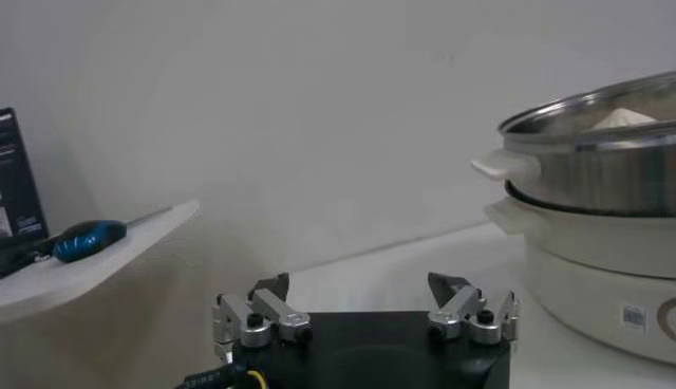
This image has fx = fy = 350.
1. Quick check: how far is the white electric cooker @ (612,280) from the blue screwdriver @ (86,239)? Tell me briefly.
About 557 millimeters, straight-line.
